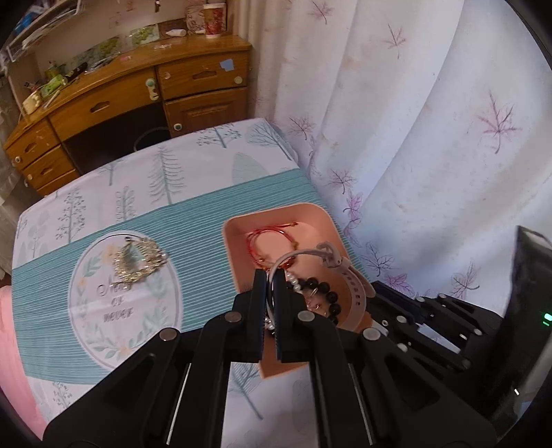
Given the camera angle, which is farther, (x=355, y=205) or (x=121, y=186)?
(x=355, y=205)

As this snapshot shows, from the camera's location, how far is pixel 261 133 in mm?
392

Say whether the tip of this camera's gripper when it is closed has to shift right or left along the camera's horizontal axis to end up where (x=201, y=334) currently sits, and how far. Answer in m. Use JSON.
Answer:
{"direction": "left", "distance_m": 0.025}

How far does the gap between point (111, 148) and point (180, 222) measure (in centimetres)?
74.4

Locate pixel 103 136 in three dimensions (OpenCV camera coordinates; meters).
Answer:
(-0.680, -0.328, 0.617)

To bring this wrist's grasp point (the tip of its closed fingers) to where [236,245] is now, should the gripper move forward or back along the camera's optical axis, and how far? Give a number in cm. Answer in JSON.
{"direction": "forward", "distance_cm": 11.4}

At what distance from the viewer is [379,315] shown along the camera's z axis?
125 millimetres

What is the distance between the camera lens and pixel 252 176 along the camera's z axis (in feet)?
1.09

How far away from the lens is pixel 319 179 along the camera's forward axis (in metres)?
0.52

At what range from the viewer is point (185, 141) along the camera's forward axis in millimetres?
364

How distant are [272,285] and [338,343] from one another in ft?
0.17

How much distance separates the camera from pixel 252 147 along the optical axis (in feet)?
1.21

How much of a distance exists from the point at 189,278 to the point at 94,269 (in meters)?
0.16

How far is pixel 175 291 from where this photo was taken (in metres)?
0.23

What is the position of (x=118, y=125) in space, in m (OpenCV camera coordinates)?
(-0.600, -0.359, 0.622)

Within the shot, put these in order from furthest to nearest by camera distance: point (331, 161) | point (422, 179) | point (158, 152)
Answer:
point (331, 161)
point (158, 152)
point (422, 179)

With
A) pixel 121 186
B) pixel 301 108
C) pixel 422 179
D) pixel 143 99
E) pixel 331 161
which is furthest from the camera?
pixel 143 99

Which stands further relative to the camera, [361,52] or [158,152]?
[158,152]

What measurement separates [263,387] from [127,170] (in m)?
0.40

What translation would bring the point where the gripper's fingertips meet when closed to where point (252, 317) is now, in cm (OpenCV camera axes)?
(-0.7, 0.6, -5.3)

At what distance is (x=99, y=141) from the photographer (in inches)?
24.47

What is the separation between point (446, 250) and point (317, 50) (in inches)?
18.31

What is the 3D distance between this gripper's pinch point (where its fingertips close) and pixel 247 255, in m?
0.13

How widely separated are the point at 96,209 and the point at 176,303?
22.4cm

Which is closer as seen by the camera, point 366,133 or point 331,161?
point 366,133

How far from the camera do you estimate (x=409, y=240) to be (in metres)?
0.30

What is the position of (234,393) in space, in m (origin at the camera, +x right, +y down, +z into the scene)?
(-0.040, 0.200, 0.174)
